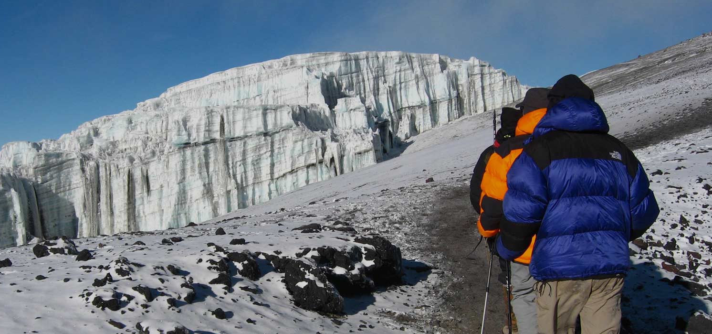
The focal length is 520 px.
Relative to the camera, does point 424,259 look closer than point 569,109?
No

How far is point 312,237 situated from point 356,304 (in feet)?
6.04

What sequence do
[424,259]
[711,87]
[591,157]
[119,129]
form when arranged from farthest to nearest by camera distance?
[119,129] → [711,87] → [424,259] → [591,157]

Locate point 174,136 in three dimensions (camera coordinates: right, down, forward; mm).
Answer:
(-13023, -2193, 36429)

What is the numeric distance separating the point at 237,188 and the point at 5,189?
14.3 metres

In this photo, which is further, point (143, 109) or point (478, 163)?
point (143, 109)

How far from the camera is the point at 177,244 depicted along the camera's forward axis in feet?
28.6

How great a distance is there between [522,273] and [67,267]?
6015mm

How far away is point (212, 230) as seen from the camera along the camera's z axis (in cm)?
1161

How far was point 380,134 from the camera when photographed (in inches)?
2056

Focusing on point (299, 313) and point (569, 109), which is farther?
point (299, 313)

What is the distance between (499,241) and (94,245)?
309 inches

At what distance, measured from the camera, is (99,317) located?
5.42 m

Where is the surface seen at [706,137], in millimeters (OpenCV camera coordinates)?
(10181, -848, 15744)

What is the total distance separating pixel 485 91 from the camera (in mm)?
59937

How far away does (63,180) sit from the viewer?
33848mm

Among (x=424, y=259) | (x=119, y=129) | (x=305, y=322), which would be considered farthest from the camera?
(x=119, y=129)

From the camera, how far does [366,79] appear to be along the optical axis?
178ft

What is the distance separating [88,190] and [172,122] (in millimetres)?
7365

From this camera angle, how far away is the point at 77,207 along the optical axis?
1359 inches

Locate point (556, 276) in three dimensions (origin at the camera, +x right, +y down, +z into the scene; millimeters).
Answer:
(1404, 773, 3742)

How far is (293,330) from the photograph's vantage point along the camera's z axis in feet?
20.1

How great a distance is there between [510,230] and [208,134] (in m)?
35.3
